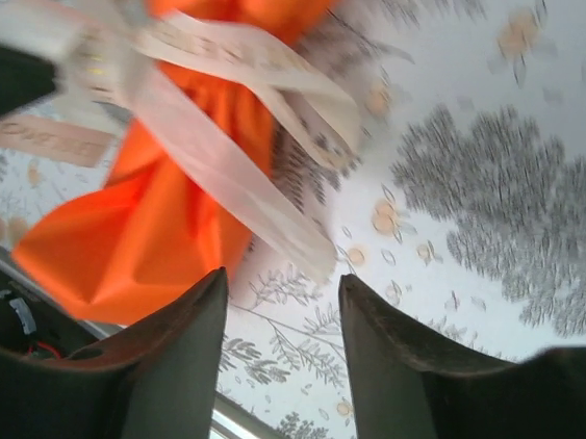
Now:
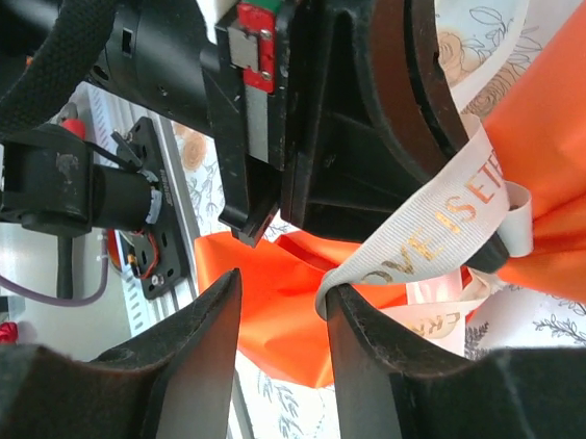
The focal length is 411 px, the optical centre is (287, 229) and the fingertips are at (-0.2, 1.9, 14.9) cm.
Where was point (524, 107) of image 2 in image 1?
out of view
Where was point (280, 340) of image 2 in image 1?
[144, 264]
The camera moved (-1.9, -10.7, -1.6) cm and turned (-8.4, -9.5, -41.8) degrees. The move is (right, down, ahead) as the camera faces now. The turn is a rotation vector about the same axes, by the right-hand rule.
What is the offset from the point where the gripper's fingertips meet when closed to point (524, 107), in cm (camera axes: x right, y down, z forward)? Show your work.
Same point in image 1: out of view, so can't triangulate
Depth by eye ≈ 15.7 cm
Right of the camera ≈ 9.2 cm
Down from the camera ≈ -4.7 cm
From the fingertips = (right, down, depth) - fingertips = (9.2, -4.7, 15.7) - (-0.2, 1.9, 14.9) = (9.4, -6.6, 0.8) cm
Between the fingers? no
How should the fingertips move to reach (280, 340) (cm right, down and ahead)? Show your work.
Same point in image 1: (144, 264)
Lens distortion: small
Corrected for the turn = (144, 264) rotated by (8.4, 9.5, 41.8) degrees = (243, 130)
Disparity in y = 130 - 340 = -210 px
Pixels from centre = 130 - 229 = -99 px
Depth = (focal length × move down - pixels from centre × move ahead) / disparity = (411 × (-10.7) - (-99) × (-1.6)) / (-210) = (-4397.7 - 158.4) / (-210) = -4556.1 / (-210) = 21.7 cm
Right of the camera = (x - centre x) × depth / focal length = (280 - 287) × 21.7 / 411 = -0.4 cm
Down from the camera = (y - centre y) × depth / focal length = (340 - 229) × 21.7 / 411 = 5.9 cm
From the fingertips = (right, down, depth) - fingertips = (-0.4, 5.9, 21.7) - (-0.2, 1.9, 14.9) = (-0.2, 4.0, 6.8) cm
Between the fingers? no
